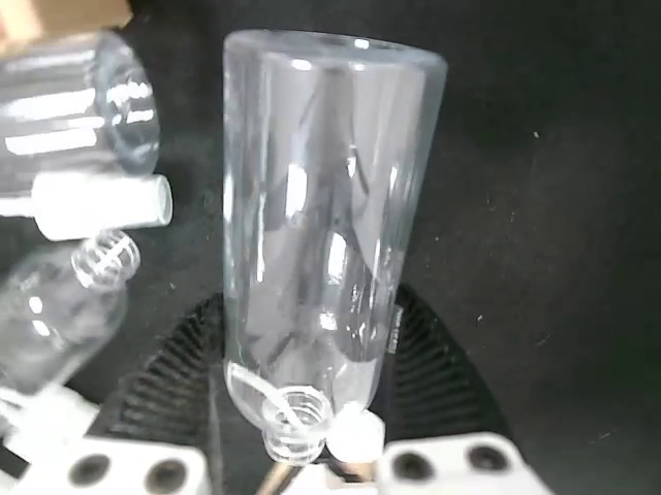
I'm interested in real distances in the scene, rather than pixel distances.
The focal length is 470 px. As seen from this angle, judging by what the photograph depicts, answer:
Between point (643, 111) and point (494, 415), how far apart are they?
4.68 inches

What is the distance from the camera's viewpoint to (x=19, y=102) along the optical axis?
0.124m

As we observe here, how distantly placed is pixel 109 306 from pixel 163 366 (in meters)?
0.083

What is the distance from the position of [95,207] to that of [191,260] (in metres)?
0.043

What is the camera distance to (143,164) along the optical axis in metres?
0.152

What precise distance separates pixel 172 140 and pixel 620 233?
0.162 meters

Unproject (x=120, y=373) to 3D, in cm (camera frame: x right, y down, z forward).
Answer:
(-9.6, 6.2, 22.1)

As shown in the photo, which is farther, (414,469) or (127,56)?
(127,56)

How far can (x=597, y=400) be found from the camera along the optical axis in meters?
0.212

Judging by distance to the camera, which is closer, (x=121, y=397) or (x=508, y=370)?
(x=121, y=397)

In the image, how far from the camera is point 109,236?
0.536ft

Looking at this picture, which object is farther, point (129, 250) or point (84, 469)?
point (129, 250)

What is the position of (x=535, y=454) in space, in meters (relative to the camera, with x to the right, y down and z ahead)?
(0.104, 0.106, 0.233)

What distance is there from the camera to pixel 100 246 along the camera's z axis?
0.163 metres

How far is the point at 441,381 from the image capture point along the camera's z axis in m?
0.095

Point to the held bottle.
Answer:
[325, 206]

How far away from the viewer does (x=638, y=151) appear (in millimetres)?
155

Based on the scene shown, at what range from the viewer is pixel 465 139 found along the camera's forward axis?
0.512 feet
